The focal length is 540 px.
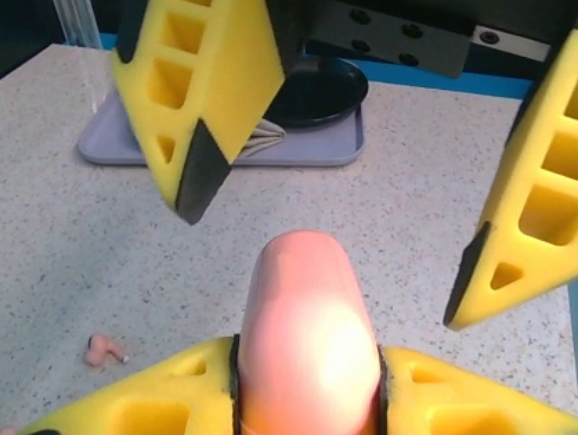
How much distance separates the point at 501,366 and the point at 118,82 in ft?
1.130

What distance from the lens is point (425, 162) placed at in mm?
549

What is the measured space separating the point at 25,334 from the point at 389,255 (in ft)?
0.961

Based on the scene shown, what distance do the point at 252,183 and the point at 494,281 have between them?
440 mm

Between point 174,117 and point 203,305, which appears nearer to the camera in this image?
point 174,117

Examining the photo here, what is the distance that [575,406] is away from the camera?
1.153ft

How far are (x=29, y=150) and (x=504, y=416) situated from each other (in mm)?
625

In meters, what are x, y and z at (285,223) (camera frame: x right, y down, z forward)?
(-0.003, 0.005, 0.493)

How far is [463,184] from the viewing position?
52.0 cm

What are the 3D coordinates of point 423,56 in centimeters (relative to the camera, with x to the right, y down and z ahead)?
(4.1, -4.9, 15.8)

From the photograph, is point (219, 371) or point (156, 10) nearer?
point (219, 371)

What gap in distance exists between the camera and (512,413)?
0.220 feet

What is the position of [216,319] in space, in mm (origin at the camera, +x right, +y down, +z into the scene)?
(-55, 77, 420)

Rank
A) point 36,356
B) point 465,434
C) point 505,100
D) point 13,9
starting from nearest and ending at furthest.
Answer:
point 465,434 → point 36,356 → point 505,100 → point 13,9

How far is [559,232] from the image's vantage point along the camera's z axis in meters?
0.107

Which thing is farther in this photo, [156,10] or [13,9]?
[13,9]

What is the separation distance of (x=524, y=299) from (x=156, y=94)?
3.53 inches

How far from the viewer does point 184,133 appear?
118 millimetres

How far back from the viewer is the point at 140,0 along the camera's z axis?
119mm

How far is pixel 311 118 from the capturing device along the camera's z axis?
1.909ft

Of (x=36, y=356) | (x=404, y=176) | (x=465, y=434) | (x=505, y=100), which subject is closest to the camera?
(x=465, y=434)

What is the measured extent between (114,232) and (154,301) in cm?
9.7

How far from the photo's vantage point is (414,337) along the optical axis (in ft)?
1.309
